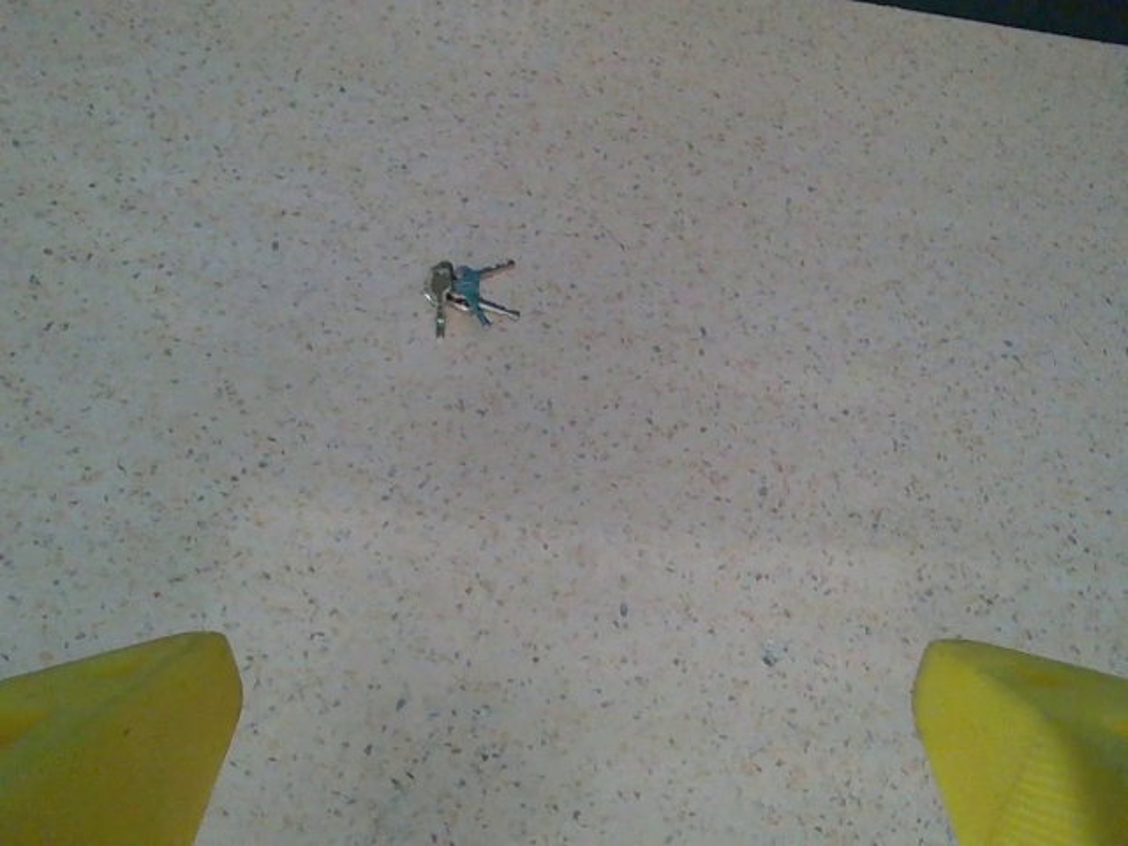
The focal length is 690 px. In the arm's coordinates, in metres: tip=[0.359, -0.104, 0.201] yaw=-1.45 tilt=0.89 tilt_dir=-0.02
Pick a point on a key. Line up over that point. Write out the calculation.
Key: at (462, 296)
Where the gripper would land: (491, 702)
Gap right in the picture ≈ -0.023 m
Gap up in the picture ≈ 0.176 m
Picture right, in the arm's axes = (cos(yaw), sin(yaw)) = (cos(-1.45), sin(-1.45)) = (0.121, -0.993)
Picture up, in the arm's axes = (-sin(yaw), cos(yaw)) = (0.993, 0.121)
Move = gap right × picture right + gap up × picture up = -0.023 × (0.121, -0.993) + 0.176 × (0.993, 0.121) = (0.172, 0.044) m
New position = tip + move = (0.359, -0.104) + (0.172, 0.044) = (0.531, -0.060) m
Length of the move = √(0.172² + 0.044²) = 0.178 m
Already lined up (within 0.02 m)? 0.178 ≥ 0.02, so no
